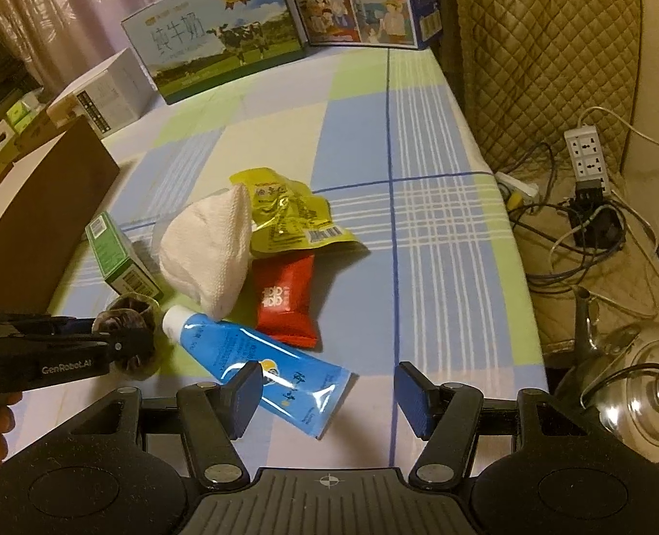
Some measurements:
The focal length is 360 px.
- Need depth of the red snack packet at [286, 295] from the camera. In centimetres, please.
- About 23.5 centimetres.
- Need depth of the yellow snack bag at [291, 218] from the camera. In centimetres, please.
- About 27.1 centimetres.
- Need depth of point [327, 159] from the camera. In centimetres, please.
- About 35.3 centimetres.
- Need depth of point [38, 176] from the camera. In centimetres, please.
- About 33.3 centimetres.
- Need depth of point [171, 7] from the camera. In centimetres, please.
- About 43.7 centimetres.
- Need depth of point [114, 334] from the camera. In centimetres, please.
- About 21.4 centimetres.
